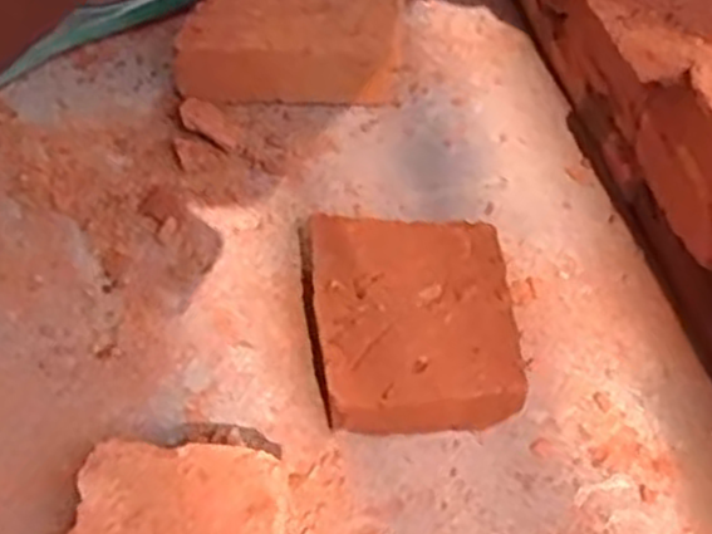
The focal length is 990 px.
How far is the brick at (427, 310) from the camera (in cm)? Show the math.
Endpoints: (307, 326), (518, 327)
Real size ~ 11.6 cm
Size in the image = sqrt((518 - 307)**2 + (327 - 326)**2) = 211 px
Distance from the camera = focal length * real size / size in the image = 990 * 11.6 / 211 = 54.4 cm
